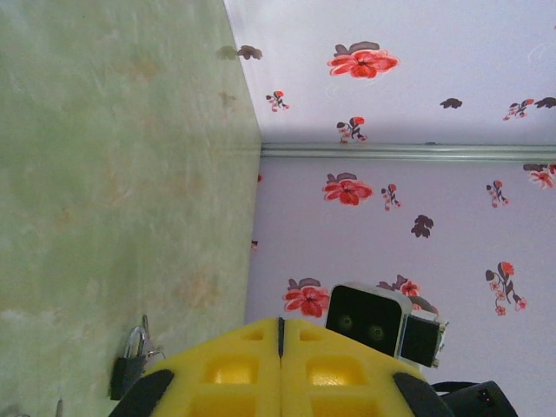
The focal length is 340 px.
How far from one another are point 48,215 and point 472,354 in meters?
0.790

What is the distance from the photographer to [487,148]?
31.94 inches

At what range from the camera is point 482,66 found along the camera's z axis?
1.920 ft

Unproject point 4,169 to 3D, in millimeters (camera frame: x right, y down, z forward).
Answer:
(-129, -18, 160)

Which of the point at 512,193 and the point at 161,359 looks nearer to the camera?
the point at 161,359

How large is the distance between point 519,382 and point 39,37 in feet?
2.937

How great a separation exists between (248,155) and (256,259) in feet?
0.817

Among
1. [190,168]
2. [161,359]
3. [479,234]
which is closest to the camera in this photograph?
[161,359]

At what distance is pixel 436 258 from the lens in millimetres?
764

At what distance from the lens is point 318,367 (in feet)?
0.233

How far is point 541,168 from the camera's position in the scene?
806mm

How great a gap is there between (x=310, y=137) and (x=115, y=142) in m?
0.631

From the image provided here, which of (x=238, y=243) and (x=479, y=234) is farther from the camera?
(x=479, y=234)

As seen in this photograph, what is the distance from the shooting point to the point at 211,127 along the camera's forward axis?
460 mm

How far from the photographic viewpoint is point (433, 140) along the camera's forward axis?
809 millimetres

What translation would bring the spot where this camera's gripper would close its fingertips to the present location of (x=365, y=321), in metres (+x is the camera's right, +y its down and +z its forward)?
(0.047, 0.033, 0.092)

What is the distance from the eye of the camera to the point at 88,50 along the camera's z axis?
0.701 feet

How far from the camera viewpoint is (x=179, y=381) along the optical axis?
5.9 cm

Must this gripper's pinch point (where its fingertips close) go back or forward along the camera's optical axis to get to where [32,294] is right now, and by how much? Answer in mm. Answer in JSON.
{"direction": "forward", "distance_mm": 82}

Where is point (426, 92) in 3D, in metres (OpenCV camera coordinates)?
(0.286, -0.223, 0.655)

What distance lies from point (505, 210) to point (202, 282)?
2.351 feet

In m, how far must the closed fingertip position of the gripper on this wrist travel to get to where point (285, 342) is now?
0.021

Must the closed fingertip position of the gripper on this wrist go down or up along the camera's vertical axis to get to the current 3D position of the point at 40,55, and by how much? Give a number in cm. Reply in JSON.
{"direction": "up", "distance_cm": 11.0}

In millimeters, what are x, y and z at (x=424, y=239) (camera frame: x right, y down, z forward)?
(335, 71, 780)

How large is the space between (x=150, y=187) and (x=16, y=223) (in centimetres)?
13.7

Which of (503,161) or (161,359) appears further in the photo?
(503,161)

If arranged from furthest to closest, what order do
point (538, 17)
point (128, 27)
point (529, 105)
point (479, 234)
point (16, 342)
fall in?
point (479, 234)
point (529, 105)
point (538, 17)
point (128, 27)
point (16, 342)
